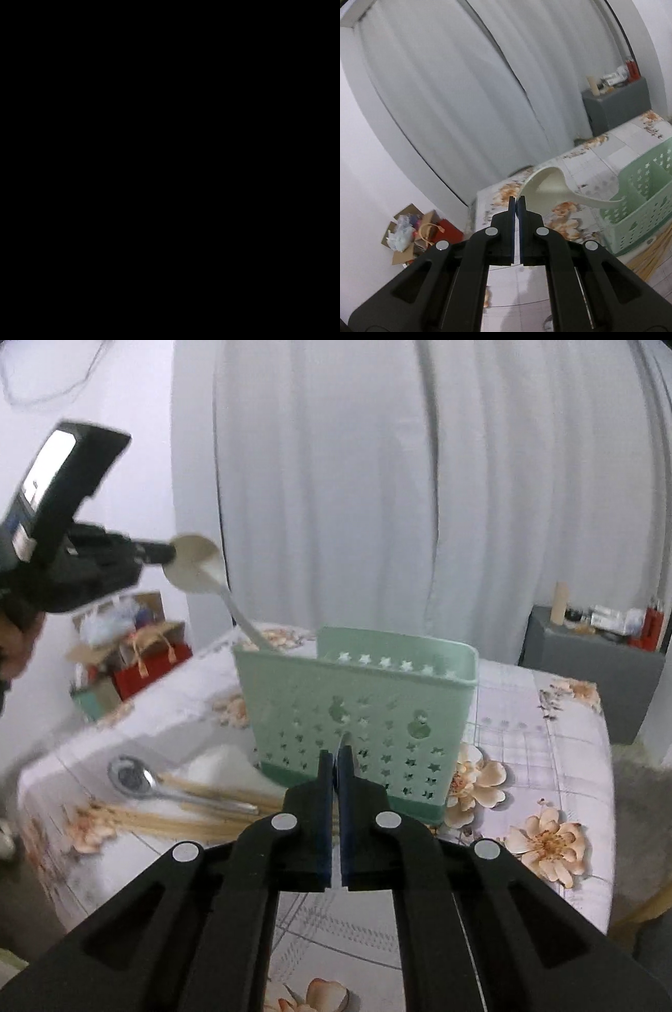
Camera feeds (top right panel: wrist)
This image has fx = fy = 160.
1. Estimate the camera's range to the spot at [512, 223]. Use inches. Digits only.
3.5
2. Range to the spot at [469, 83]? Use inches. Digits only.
38.0
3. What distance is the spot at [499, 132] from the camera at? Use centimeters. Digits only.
117.0
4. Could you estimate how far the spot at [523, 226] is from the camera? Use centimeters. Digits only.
8.5
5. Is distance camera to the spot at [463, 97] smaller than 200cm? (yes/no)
yes
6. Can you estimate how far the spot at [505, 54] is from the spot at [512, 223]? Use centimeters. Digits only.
105.7
